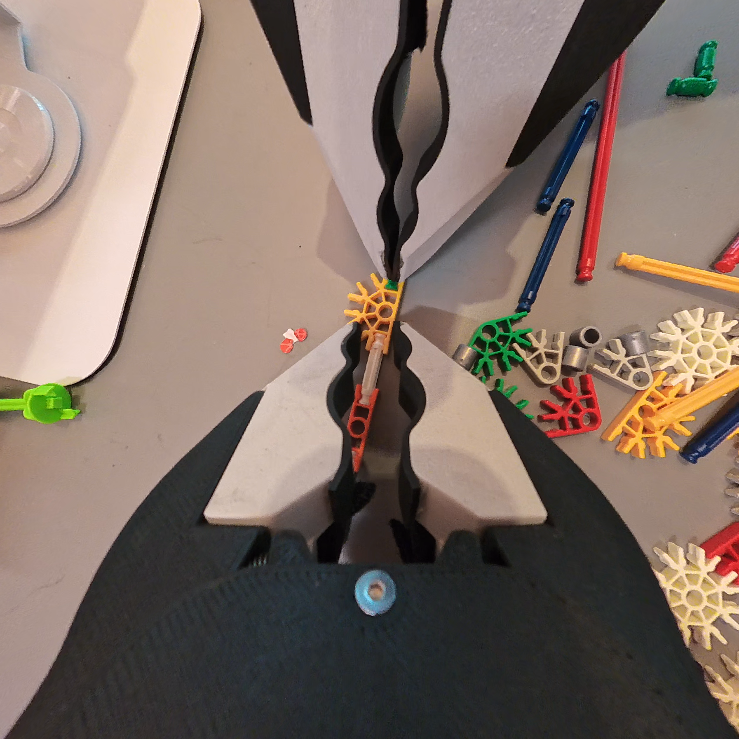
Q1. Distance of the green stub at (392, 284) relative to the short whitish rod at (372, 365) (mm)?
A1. 38 mm

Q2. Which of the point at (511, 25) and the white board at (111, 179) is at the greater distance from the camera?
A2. the white board at (111, 179)

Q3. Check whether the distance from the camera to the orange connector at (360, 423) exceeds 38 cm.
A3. no

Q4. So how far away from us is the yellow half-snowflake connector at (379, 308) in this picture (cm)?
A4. 15.1 cm

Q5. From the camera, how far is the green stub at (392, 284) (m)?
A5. 0.149 m

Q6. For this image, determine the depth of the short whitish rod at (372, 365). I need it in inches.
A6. 5.9 in

